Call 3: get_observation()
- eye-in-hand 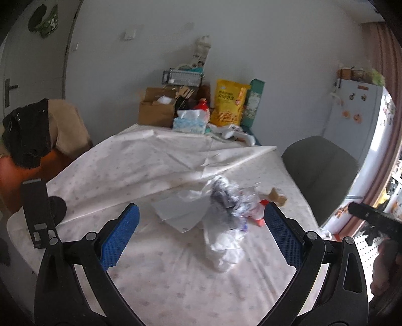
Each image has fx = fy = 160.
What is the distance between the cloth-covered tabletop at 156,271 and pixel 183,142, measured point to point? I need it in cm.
46.4
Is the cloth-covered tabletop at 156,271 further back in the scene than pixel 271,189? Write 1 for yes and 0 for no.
0
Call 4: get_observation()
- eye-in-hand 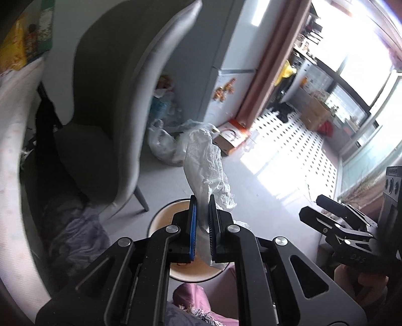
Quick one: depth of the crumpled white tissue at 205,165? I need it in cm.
12.3
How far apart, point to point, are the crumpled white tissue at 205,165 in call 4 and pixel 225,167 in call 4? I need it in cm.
94.8
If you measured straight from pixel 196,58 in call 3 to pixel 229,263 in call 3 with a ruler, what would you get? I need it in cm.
105.9
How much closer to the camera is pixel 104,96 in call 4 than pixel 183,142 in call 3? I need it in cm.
21.8
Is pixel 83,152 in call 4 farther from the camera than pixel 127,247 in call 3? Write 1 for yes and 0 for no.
1
